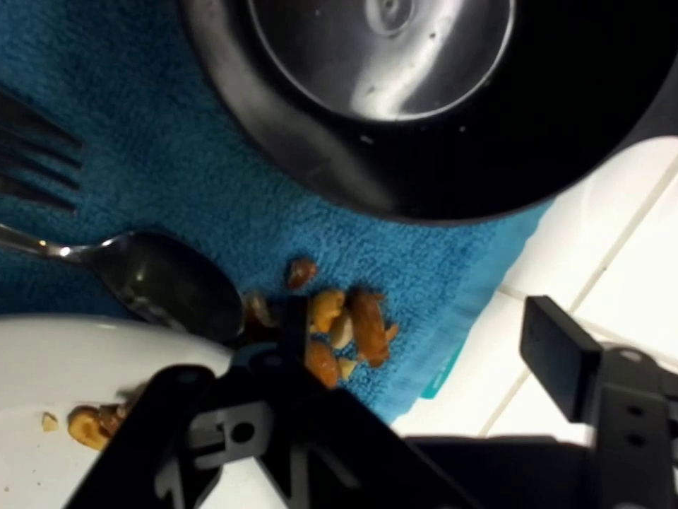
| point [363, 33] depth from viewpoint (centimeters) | 13.8 |
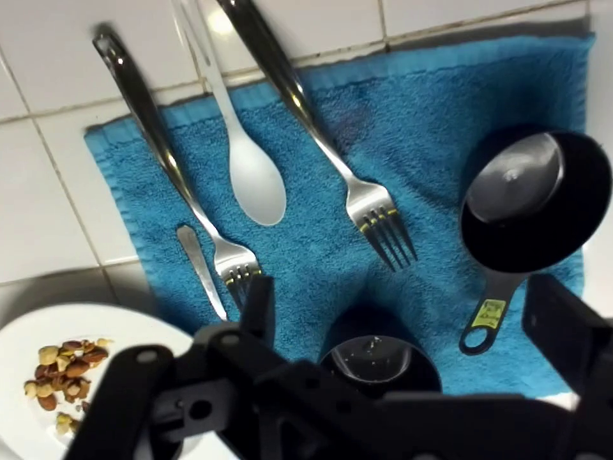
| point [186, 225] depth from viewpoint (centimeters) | 31.9 |
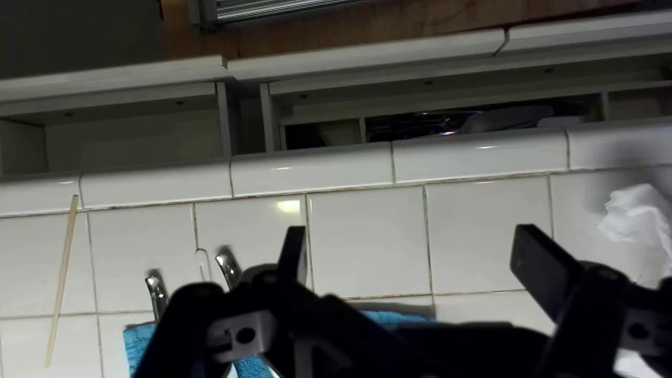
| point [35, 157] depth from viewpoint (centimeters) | 54.0 |
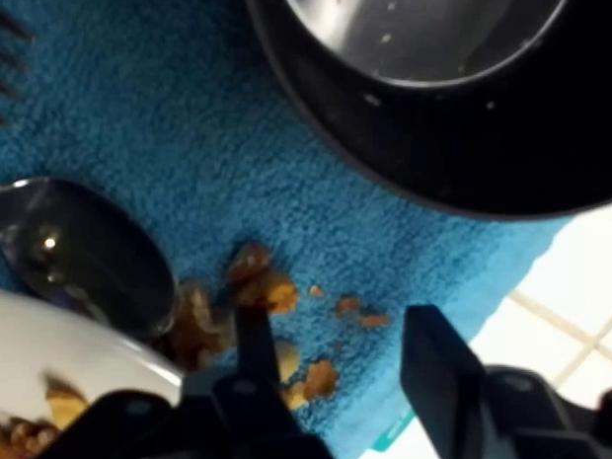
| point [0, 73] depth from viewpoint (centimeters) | 14.6 |
